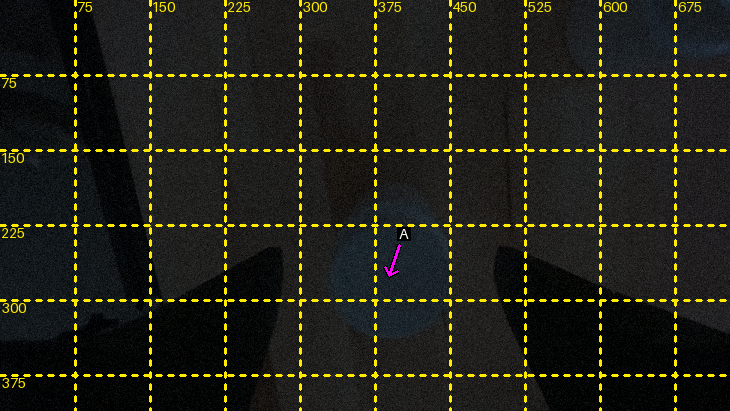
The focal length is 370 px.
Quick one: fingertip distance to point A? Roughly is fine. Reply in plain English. Distance is 1cm.
